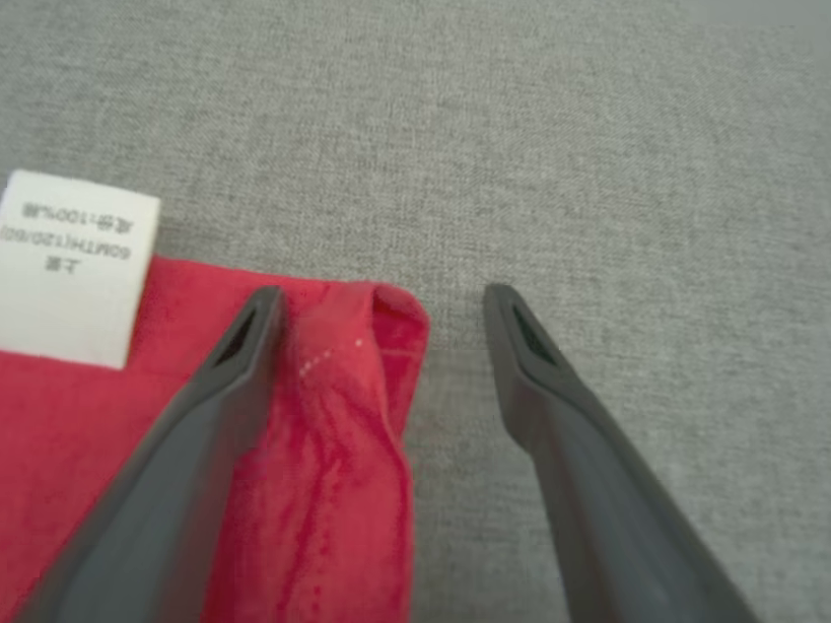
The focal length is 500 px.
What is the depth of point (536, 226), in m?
0.118
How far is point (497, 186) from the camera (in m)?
0.122
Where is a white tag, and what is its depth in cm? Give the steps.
Position in the image: (73, 233)
Edge pixels: (44, 356), (85, 180)
Size in the image = √((85 - 44)² + (356 - 180)²) = 181 px
Actual size ≈ 3.2 cm
Depth = focal length · actual size / size in the image = 500 · 3.2 / 181 = 8.8 cm
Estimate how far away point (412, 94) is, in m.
0.133
